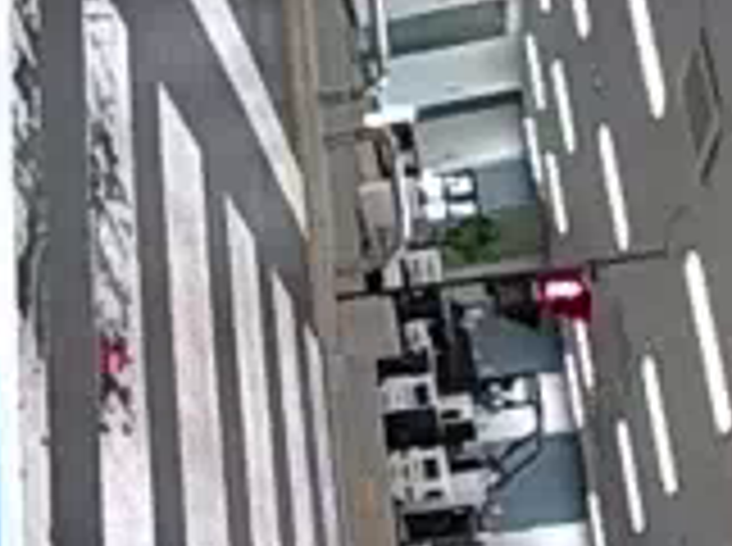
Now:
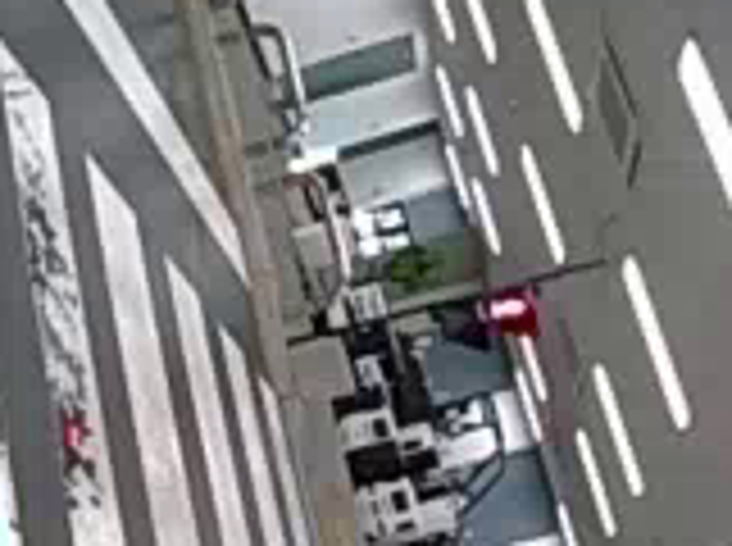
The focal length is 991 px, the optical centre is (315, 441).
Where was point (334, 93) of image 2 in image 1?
[418, 51]
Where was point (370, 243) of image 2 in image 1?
[436, 207]
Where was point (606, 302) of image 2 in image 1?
[664, 295]
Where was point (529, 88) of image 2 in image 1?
[617, 69]
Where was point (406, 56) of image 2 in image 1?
[498, 21]
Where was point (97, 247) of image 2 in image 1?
[158, 180]
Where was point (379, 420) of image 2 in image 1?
[421, 386]
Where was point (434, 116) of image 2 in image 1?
[517, 85]
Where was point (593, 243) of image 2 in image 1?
[658, 233]
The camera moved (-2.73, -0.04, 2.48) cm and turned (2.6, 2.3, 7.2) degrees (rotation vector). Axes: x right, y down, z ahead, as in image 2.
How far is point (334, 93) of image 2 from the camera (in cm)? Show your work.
In image 1: (418, 51)
Lens distortion: small
Without the rotation = (418, 51) rotated by (-2.6, -2.3, -7.2) degrees = (331, 96)
Shift in x = 331 - 334 = -3 px, too small to triangulate
Depth by eye: about 807.7 cm
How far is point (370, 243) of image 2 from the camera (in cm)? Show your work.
In image 1: (436, 207)
Lens distortion: small
Without the rotation = (436, 207) rotated by (-2.6, -2.3, -7.2) degrees = (368, 244)
Shift in x = 368 - 370 = -2 px, too small to triangulate
Depth by eye: about 813.8 cm
